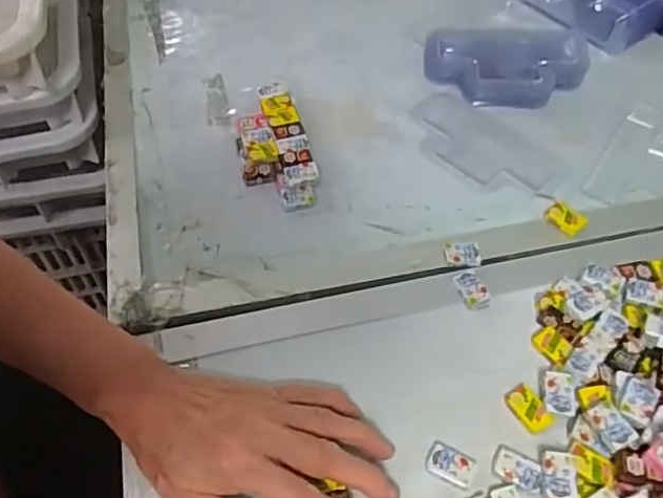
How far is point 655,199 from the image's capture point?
497 millimetres

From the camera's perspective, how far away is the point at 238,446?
331mm

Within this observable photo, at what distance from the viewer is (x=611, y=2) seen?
59.3 centimetres

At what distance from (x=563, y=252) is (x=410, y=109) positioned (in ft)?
0.603

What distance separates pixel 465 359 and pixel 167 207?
25.6cm

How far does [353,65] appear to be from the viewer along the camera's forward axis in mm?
578

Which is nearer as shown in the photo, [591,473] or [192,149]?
[591,473]

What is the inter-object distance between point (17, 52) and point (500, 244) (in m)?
0.424

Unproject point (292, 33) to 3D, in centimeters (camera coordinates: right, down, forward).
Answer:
(-4.2, -22.3, 62.0)

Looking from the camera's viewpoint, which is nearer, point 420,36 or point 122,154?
point 122,154

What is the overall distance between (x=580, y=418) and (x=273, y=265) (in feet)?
0.731

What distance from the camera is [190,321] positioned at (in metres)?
0.422

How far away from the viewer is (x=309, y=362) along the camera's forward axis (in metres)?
0.407

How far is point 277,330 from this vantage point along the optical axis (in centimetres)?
42.1

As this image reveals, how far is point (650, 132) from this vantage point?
0.539 m

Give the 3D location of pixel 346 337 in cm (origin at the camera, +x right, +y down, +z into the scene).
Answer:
(0.9, 5.9, 41.9)

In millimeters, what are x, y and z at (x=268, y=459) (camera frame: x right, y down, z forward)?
(-35, 113, 333)

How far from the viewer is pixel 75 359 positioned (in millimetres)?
341

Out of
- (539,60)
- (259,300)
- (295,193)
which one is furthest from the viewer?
(539,60)

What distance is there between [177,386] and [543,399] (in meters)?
0.221

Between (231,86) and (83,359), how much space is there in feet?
1.037

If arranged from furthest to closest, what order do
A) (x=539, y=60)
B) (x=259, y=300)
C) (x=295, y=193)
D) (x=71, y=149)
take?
(x=71, y=149)
(x=539, y=60)
(x=295, y=193)
(x=259, y=300)

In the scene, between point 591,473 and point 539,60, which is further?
point 539,60
